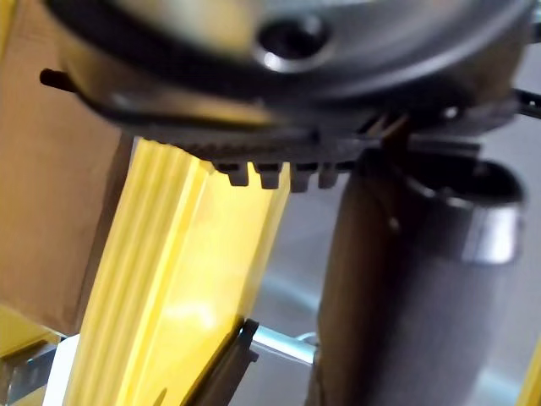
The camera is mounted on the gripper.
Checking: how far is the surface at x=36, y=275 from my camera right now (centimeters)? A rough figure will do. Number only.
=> 45
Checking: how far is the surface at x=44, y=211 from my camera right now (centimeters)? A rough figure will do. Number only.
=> 44
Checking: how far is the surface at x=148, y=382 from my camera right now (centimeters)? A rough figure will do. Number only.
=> 19
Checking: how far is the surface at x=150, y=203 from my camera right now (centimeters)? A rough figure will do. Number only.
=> 16
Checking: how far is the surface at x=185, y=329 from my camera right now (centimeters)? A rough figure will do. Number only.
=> 22
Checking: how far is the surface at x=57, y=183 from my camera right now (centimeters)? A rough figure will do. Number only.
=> 43
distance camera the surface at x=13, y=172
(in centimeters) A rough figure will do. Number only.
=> 44
